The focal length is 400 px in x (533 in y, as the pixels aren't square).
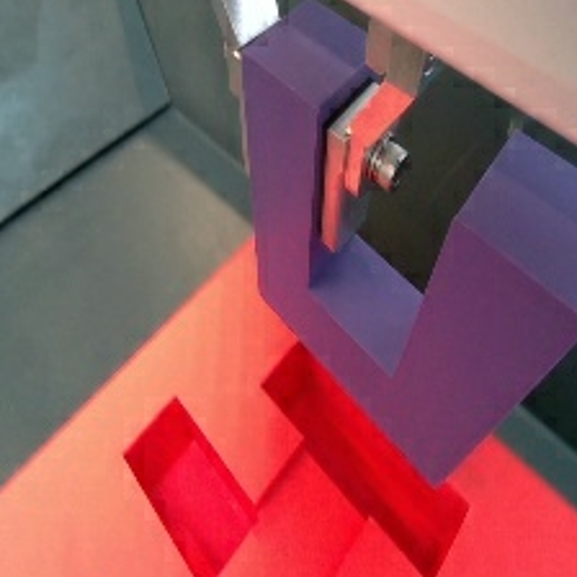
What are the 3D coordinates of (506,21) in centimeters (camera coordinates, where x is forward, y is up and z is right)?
(6.2, 3.1, 3.4)

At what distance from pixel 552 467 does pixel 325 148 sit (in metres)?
0.22

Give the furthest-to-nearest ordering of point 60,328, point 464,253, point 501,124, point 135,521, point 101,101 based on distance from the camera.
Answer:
point 101,101 > point 60,328 > point 501,124 > point 135,521 > point 464,253

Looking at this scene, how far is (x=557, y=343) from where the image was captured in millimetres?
92

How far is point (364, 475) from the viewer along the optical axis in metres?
0.24

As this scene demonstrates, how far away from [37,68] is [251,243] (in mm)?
272

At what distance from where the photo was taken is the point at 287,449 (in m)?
0.20

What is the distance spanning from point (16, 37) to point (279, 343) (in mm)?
345

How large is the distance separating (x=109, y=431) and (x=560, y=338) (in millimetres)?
198

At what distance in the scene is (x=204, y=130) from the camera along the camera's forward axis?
401 millimetres

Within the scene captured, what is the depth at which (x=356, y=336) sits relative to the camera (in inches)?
6.19

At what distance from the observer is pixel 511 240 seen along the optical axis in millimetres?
93

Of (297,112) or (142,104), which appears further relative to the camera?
(142,104)

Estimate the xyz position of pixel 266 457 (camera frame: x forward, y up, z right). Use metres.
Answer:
(0.199, -0.062, -0.011)

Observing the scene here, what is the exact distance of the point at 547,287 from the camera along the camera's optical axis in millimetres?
88

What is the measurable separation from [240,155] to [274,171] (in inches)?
9.82

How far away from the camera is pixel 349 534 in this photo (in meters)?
0.19

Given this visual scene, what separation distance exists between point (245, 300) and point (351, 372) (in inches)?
3.64

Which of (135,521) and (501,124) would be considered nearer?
(135,521)

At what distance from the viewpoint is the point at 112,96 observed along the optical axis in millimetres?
399

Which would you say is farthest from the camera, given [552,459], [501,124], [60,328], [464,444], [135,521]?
[60,328]

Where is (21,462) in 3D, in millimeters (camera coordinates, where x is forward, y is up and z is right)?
(255, -84, -171)

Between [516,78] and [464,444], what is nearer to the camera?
[516,78]
